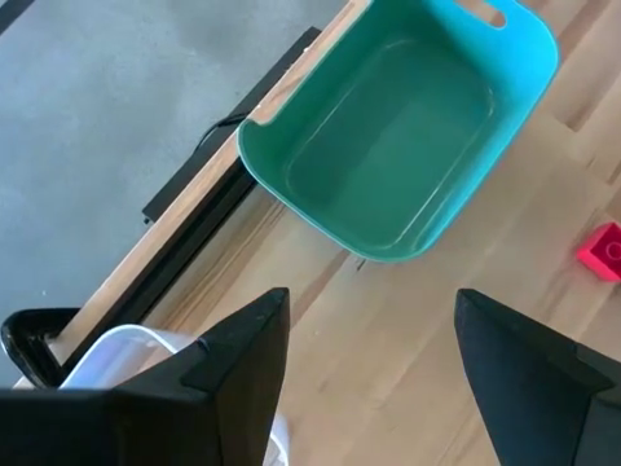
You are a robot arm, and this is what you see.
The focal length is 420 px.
what's the side-to-side gap from the fingers to the red block seen at <611, 253>
It's 8 inches to the right.

what's the forward distance to the red block seen at <611, 253> from the fingertips along the gripper's pointing direction
8 inches.

Would the gripper still be short of the teal bin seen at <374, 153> after advancing 4.7 inches in the direction it points? (Y/N)
Y

